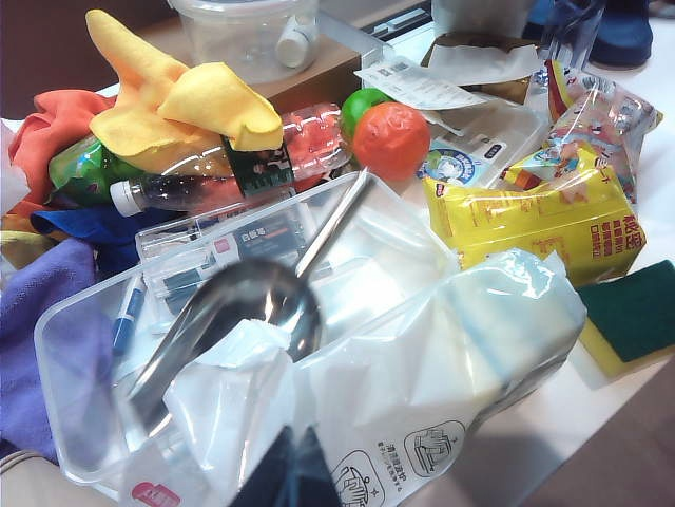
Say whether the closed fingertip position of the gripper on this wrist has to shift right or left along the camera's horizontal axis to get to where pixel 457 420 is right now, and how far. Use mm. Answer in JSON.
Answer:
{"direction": "right", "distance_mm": 75}

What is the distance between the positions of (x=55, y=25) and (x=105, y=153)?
261 millimetres

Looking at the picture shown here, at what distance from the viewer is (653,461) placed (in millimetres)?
776

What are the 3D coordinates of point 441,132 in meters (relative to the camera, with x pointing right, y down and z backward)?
(0.107, -0.138, -0.541)

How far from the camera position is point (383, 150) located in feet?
1.450

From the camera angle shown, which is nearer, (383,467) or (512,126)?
(383,467)

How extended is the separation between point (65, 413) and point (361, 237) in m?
0.290

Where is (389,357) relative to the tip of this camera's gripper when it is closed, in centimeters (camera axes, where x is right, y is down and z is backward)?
(3.5, 2.3, -18.9)

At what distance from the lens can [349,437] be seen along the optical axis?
284 millimetres

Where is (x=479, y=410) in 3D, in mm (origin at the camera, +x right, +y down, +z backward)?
(79, 93, -287)

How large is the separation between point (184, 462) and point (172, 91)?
1.062 feet

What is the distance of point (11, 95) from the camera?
0.591 meters

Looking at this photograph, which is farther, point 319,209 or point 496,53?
point 496,53

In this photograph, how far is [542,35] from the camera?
0.614 metres

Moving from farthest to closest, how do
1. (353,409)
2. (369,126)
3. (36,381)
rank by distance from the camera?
(369,126) → (36,381) → (353,409)

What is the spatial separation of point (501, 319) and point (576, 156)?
221 mm

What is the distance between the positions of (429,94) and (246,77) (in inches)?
8.08

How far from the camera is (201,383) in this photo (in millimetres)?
268

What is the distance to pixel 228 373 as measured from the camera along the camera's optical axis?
0.266 meters

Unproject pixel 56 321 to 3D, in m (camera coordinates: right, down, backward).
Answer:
(-0.207, 0.048, -0.343)

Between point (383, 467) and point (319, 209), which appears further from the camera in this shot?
point (319, 209)

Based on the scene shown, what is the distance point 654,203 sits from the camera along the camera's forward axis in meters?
0.505

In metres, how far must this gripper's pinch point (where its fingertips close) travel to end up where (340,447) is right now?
0.201

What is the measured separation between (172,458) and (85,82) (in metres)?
0.554

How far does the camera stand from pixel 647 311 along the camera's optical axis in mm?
391

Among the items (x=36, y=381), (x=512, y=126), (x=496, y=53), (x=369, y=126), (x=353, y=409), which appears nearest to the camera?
(x=353, y=409)

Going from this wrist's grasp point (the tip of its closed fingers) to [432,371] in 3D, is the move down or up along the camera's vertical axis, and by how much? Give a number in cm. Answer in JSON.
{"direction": "down", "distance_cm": 3.2}
